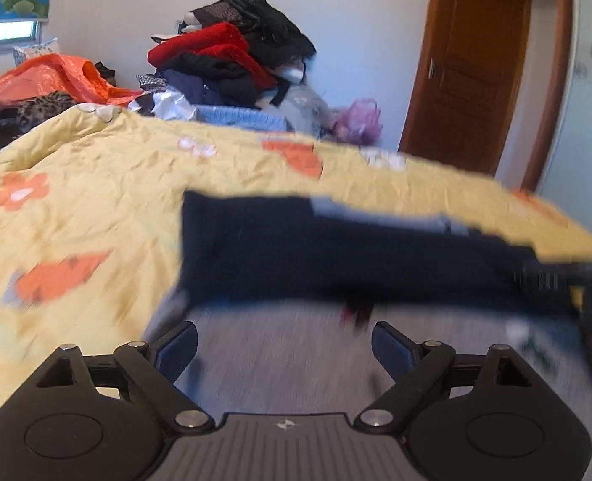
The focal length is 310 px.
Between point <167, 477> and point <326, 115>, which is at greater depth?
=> point <326, 115>
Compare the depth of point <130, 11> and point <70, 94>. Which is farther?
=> point <130, 11>
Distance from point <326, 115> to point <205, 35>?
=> 0.87 meters
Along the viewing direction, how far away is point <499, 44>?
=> 1.70 meters
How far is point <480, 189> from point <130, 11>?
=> 2.63 meters
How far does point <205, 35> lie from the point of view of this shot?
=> 1.28 meters
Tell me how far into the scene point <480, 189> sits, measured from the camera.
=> 0.56 meters
